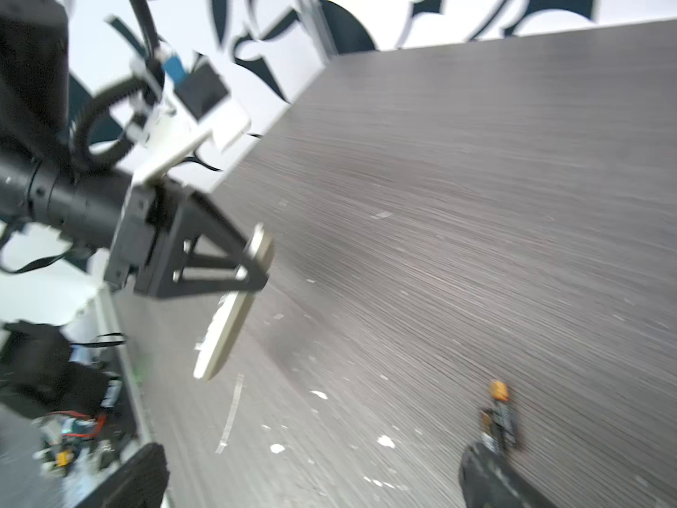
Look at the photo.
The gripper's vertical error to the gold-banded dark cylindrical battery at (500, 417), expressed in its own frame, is 0.089 m down.
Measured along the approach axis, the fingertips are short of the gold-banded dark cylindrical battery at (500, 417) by 0.090 m.
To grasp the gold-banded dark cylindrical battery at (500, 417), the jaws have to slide right.
